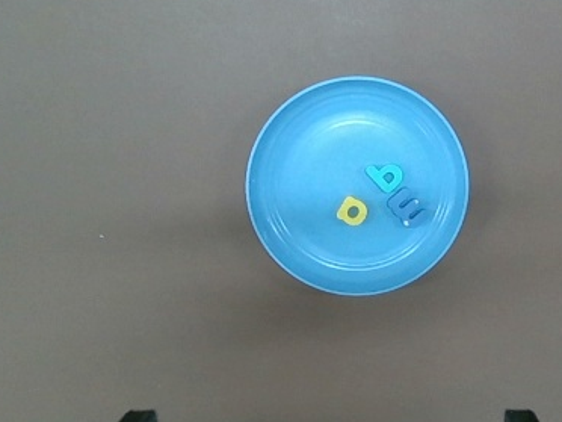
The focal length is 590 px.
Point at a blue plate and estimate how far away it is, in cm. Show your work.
Position in the image: (357, 180)
Endpoints: (279, 108), (434, 263)
Span in the image = sqrt((434 - 279)^2 + (263 - 108)^2) = 219 px
Real span ≈ 19.7 cm
Depth = focal length * real span / span in the image = 590 * 19.7 / 219 = 53.1 cm
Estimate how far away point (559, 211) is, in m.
0.56
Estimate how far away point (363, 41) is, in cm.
52.2
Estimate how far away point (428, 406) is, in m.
0.59
